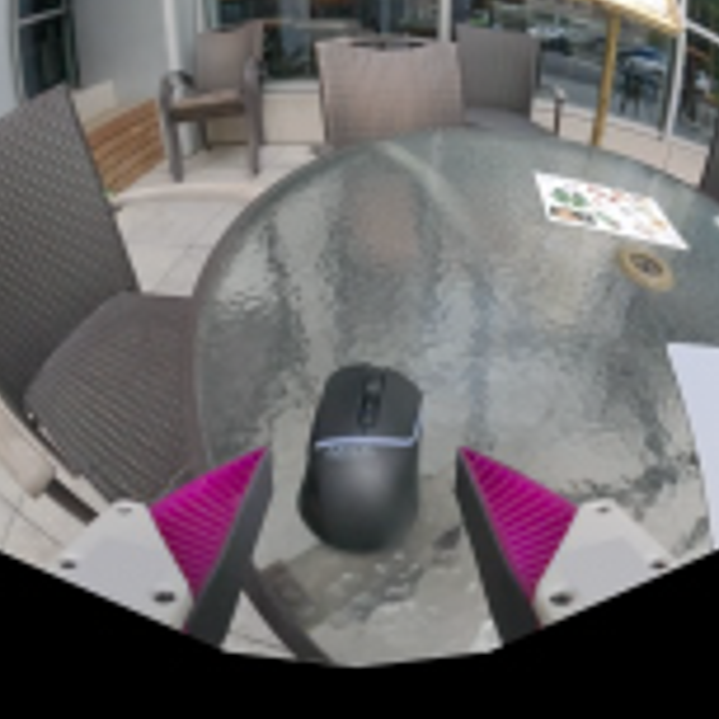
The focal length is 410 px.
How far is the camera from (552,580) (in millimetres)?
75

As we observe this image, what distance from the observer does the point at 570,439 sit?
242mm

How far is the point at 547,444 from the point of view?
0.242 metres

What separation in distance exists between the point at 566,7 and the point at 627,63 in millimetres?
605

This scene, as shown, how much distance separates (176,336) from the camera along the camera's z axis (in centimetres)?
79.6

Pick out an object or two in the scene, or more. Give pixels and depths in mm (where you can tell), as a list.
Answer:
- dark grey computer mouse (364, 458): 203 mm
- round glass table (467, 279)
- paper sheet (608, 204): 467 mm

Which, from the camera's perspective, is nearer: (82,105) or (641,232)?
(641,232)

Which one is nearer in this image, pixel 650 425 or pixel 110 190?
pixel 650 425

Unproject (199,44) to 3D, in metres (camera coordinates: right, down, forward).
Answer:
(-1.137, -2.130, 2.063)

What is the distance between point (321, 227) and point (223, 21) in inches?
123.96

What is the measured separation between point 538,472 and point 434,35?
9.536ft

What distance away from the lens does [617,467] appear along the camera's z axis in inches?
8.80

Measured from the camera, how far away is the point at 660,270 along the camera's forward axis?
14.32 inches

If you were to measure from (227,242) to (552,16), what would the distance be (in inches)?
115.31

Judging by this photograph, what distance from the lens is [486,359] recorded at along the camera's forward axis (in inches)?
11.54

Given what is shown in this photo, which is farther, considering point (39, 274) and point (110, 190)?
point (110, 190)

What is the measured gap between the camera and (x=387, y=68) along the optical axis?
41.82 inches

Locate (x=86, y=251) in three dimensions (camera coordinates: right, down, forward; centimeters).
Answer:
(-62.9, -22.3, 76.9)
